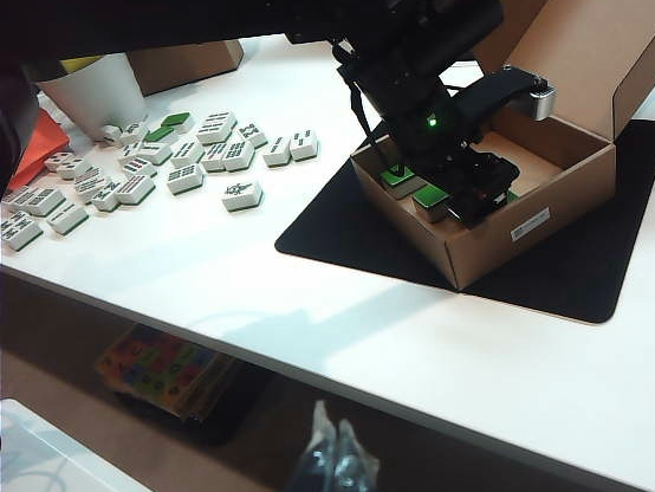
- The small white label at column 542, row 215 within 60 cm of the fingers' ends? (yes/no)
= yes
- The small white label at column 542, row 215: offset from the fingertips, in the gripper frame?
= 14.2 cm right, 16.1 cm down, 35.8 cm forward
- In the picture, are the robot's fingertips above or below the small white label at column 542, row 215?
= below
